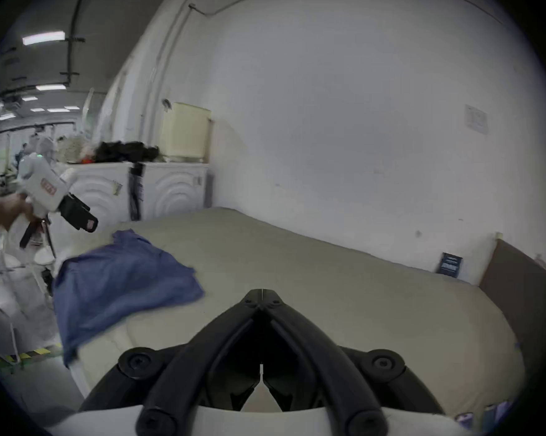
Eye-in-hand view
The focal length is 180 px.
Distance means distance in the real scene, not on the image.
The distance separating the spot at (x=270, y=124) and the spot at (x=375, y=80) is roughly 78.1 cm.
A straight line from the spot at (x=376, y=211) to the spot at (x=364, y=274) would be 40.8 cm long.
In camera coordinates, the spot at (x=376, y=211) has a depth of 90.8 cm.
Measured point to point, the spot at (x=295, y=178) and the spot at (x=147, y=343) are 110.1 cm apart.
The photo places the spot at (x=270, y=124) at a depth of 114.3 cm.
